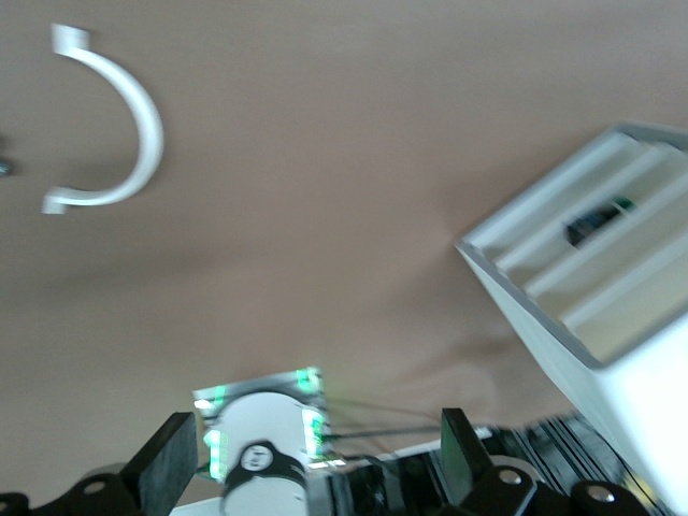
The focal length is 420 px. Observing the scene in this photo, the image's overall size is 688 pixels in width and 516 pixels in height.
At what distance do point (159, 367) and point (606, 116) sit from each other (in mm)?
720

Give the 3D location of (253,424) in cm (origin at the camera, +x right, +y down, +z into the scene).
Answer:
(-14.3, 24.4, 62.8)

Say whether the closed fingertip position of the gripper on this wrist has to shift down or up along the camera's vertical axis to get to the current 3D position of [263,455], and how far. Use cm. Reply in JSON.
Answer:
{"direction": "down", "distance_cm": 21.0}

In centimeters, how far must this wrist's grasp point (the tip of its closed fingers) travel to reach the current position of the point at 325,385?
54.3

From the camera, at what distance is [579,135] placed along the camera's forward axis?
566 mm

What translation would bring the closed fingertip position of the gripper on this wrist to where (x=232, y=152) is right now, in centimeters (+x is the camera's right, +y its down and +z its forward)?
(-12.4, -19.2, 32.2)

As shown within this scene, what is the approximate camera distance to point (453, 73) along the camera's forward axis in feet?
1.62

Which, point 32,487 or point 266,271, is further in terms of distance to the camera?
point 32,487

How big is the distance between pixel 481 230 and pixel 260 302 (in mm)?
325

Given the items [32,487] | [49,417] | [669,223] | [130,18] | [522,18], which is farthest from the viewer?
[32,487]

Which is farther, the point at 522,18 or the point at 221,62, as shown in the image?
the point at 522,18

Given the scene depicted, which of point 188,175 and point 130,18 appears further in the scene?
point 188,175

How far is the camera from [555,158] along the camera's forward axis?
0.57 meters

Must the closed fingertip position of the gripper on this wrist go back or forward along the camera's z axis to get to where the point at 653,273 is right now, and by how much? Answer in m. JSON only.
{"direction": "forward", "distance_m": 0.243}

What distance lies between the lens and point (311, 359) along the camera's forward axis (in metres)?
0.66

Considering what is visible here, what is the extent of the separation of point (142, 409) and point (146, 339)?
0.444 ft

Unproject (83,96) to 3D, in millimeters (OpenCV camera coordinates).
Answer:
(-275, -173, 430)

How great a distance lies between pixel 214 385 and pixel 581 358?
0.51m

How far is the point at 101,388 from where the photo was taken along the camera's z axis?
602 millimetres

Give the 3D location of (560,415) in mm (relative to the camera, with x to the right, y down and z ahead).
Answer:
(446, 319, 864)

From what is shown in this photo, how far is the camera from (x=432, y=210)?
0.58m

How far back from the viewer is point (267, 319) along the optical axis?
604mm

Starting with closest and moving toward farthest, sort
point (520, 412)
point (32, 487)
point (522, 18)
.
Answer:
point (522, 18) → point (32, 487) → point (520, 412)

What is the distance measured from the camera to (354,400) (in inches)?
28.29

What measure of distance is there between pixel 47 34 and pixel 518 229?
0.58m

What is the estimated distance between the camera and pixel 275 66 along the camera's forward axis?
0.45m

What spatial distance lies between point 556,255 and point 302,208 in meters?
0.33
